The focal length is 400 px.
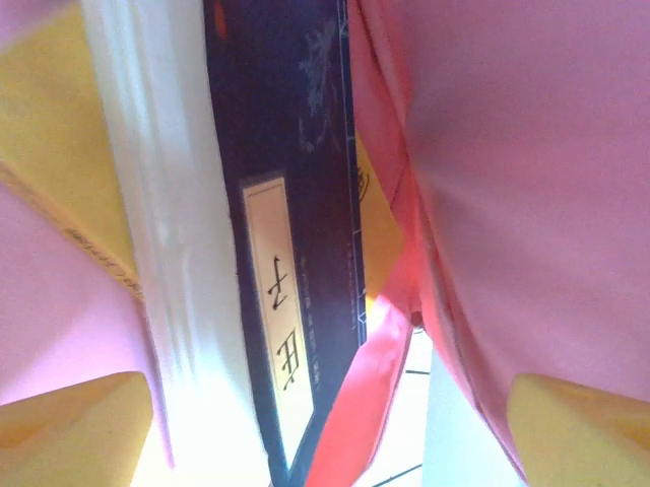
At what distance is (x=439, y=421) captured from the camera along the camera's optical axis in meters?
0.48

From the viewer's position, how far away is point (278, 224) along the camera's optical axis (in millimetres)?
128

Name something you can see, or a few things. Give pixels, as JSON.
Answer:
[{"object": "navy book", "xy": [295, 151]}]

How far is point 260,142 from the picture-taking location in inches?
4.57

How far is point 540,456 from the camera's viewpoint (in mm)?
82

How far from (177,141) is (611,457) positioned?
0.326ft

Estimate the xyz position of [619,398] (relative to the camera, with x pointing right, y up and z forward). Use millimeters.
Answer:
(57, -30, 77)

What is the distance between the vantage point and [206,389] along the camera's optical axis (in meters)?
0.10

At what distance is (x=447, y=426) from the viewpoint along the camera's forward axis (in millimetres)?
488

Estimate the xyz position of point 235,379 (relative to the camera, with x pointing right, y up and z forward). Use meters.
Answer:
(-0.024, -0.036, 0.108)

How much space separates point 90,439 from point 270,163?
82 millimetres

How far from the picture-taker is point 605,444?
0.06 metres

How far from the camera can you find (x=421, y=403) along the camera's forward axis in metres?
0.46
